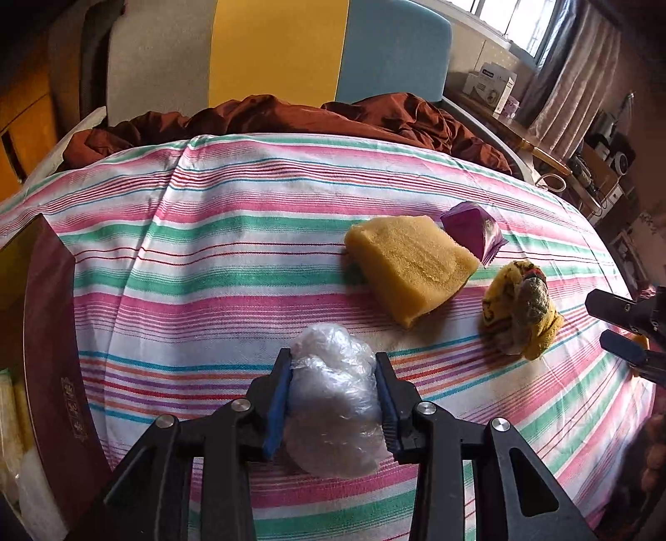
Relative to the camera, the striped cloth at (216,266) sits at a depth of 143 millimeters.
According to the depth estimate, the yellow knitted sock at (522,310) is 128 millimeters from the camera.
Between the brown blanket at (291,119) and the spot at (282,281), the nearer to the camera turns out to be the spot at (282,281).
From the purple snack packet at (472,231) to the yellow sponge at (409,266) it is 95 millimeters.
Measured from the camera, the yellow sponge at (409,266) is 131 millimeters away.
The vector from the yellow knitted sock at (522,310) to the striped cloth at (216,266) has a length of 192 millimeters.
